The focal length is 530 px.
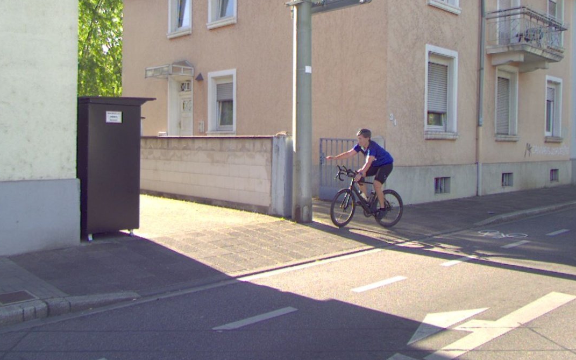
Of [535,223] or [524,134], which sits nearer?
[535,223]

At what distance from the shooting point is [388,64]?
12423 mm

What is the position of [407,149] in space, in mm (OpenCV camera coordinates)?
(2757, -698, 13149)

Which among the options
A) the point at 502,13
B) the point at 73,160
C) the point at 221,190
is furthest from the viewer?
the point at 502,13

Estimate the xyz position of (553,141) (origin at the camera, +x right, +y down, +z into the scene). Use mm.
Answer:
(9278, -1353, 20453)

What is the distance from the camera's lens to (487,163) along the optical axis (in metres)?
16.4

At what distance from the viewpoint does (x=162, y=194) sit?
12.6m

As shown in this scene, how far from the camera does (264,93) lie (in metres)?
15.0

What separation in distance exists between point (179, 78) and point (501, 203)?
10.6 m

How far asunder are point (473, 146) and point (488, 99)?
1634 millimetres

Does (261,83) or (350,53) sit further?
(261,83)

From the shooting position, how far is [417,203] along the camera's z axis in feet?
42.9

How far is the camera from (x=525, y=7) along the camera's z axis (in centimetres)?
1546

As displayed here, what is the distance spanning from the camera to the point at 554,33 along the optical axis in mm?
17257

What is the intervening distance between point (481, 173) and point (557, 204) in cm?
213

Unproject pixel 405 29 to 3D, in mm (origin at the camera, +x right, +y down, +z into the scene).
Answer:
(2711, -3399, 12860)

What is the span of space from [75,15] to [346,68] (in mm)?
7705

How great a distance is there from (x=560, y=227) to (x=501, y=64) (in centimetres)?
761

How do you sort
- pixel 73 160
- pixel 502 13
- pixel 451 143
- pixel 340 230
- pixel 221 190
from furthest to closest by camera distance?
pixel 502 13 → pixel 451 143 → pixel 221 190 → pixel 340 230 → pixel 73 160

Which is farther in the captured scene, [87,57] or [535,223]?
[87,57]

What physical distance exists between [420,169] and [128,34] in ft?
40.3

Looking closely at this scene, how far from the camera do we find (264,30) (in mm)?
14870

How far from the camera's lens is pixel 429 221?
36.1 ft
